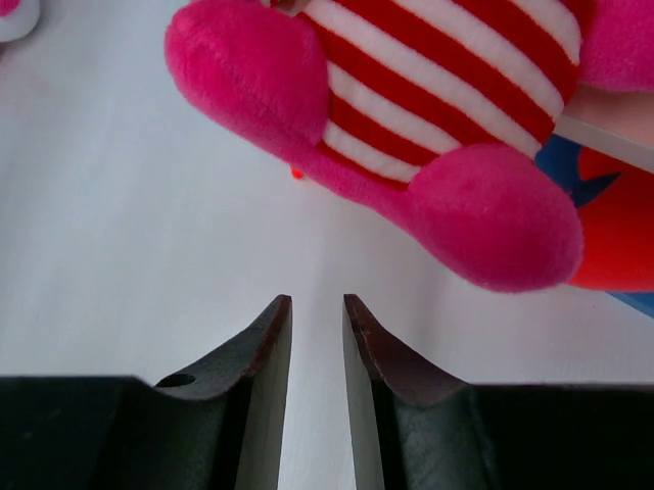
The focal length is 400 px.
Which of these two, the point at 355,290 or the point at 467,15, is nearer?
the point at 467,15

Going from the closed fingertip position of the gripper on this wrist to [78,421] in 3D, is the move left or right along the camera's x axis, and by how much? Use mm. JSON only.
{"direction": "left", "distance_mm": 16}

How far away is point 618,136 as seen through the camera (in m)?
0.117

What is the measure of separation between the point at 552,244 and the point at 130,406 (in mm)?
77

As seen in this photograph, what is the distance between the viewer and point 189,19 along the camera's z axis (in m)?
0.091

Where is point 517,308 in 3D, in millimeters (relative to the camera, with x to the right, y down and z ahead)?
(116, 37, 243)

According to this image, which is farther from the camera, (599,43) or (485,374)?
(485,374)

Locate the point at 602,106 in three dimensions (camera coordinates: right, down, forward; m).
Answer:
(0.084, -0.043, 0.120)

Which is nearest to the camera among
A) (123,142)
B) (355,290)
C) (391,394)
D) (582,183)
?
(391,394)

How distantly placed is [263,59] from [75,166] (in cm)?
43.0

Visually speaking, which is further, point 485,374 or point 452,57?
point 485,374

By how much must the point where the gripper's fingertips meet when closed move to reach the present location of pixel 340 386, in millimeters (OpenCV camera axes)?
(13, 72, 117)

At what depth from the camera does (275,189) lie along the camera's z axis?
33.1cm

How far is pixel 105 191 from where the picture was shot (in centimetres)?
40.3

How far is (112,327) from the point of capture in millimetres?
348

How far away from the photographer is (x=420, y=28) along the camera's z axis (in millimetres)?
92

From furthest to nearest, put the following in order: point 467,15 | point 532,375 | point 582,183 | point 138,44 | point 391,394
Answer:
point 138,44, point 532,375, point 582,183, point 467,15, point 391,394

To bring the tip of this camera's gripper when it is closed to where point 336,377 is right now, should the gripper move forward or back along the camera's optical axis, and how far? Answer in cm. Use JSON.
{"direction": "forward", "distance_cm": 12.0}

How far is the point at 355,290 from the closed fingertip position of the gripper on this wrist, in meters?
0.136

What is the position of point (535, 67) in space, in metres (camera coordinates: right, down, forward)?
(0.049, -0.042, 0.093)

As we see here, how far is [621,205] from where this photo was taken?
0.188m

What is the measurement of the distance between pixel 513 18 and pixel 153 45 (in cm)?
46.6

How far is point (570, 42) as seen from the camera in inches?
3.63

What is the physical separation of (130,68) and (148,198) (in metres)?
0.180

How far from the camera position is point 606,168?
197mm

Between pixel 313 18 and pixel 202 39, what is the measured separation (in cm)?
2.8

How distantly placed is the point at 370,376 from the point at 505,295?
0.653 ft
